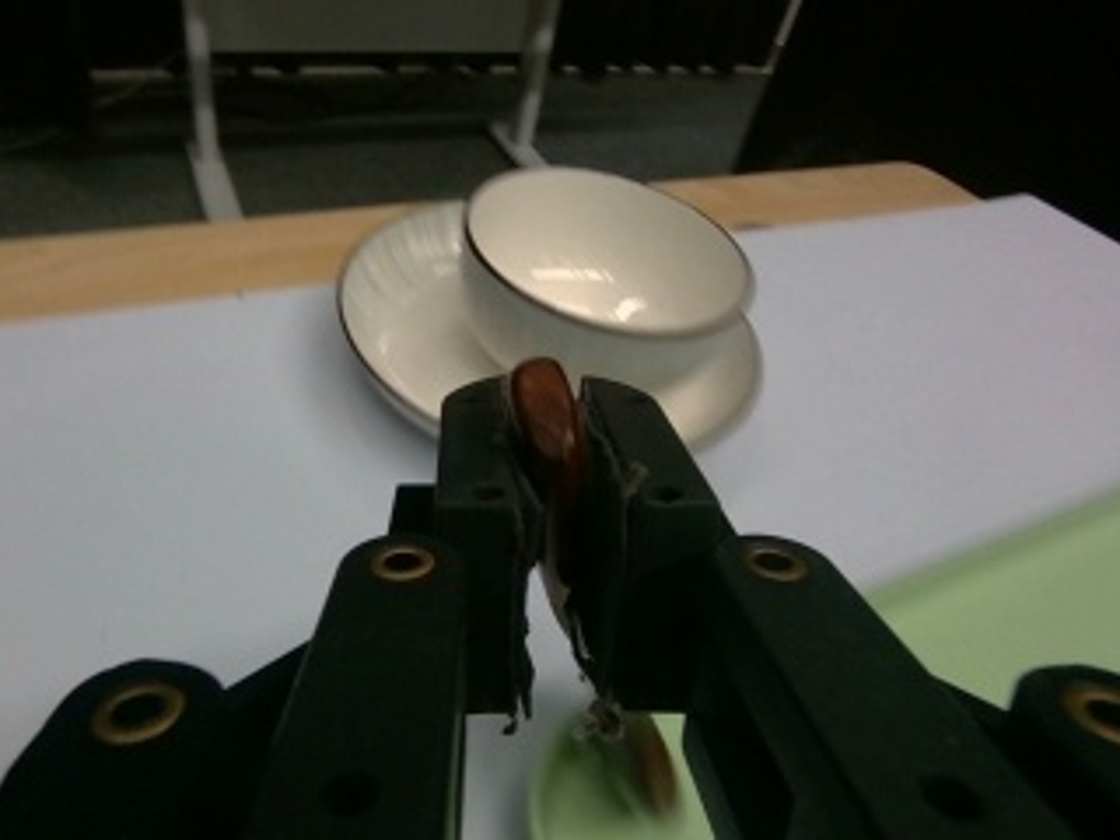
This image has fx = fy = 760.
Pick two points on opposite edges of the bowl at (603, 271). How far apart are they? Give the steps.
Physical span ≈ 10.8 cm
Edges: (462, 256), (745, 299)
Apparent span = √((745 − 462)² + (299 − 256)²) = 286 px
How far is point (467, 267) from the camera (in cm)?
28.2
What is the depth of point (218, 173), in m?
1.56
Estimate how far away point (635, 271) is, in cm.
33.2
